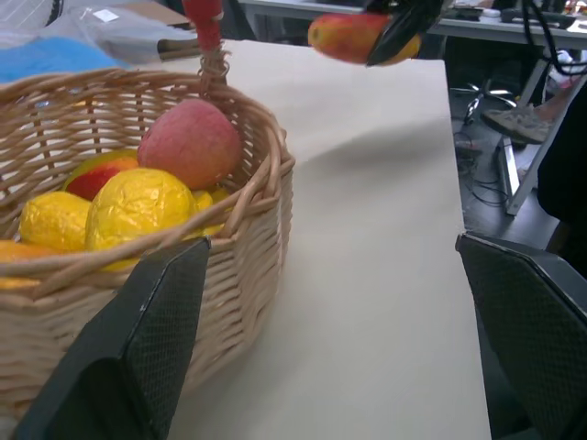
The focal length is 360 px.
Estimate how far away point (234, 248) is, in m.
0.149
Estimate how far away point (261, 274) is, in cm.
18.1
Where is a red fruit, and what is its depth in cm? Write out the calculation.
Position in the image: (193, 142)
Edge pixels: (153, 124), (237, 163)
Size in the image = √((237 - 153)² + (163 - 124)²) = 93 px
Real size ≈ 5.7 cm
Distance from the camera = focal length × real size / size in the image = 360 × 5.7 / 93 = 22.1 cm
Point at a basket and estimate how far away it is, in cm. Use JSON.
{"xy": [61, 119], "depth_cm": 24.5}
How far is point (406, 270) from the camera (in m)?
0.257
